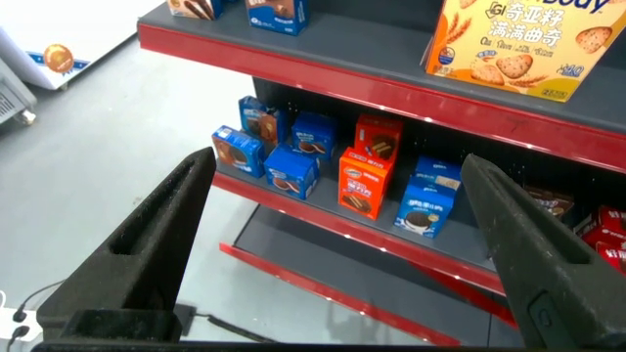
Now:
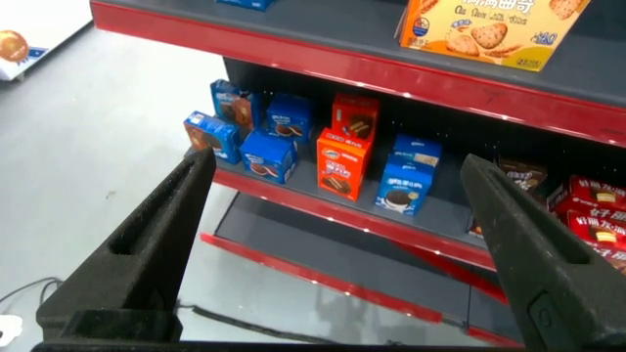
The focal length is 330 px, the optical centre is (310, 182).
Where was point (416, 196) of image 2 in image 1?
[436, 218]
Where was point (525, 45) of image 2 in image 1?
[551, 76]
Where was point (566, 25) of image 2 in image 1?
[593, 59]
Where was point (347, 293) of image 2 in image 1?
[362, 313]
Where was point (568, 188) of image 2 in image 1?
[597, 218]
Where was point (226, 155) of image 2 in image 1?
[250, 169]
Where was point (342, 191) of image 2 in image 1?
[362, 209]
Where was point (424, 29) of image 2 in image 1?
[450, 58]
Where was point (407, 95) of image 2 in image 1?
[428, 119]
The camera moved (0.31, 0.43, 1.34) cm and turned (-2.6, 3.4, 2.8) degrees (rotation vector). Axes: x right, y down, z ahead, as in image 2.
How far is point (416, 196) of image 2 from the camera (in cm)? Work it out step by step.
Same point in image 1: (436, 218)
Lens distortion: small
Without the rotation = (436, 218) rotated by (2.6, -3.4, -2.8) degrees = (415, 197)
Parallax in x = 415 - 416 = -1 px, too small to triangulate
Estimated depth ≈ 69.7 cm
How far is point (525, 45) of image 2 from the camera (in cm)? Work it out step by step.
Same point in image 1: (551, 76)
Lens distortion: small
Without the rotation = (551, 76) rotated by (2.6, -3.4, -2.8) degrees = (520, 53)
Parallax in y = 53 - 45 = 8 px, too small to triangulate
Estimated depth ≈ 37.9 cm
